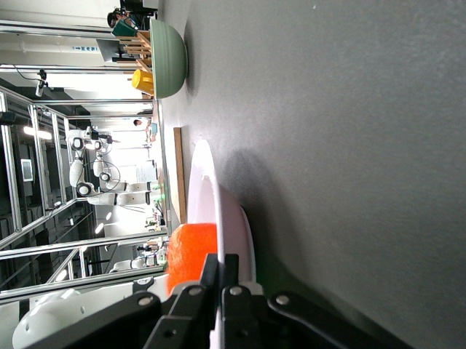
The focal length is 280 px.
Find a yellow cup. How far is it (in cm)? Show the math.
Location: (143, 83)
Edge pixels: (141, 90), (146, 73)
Size in the image = sqrt((146 - 141)^2 + (90 - 73)^2) = 18 px
Real size: about 6.0 cm
Depth = focal length * real size / size in the image = 280 * 6.0 / 18 = 93.3 cm
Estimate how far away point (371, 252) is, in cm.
10.1
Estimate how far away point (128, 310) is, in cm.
10.4
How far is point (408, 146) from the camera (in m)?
0.083
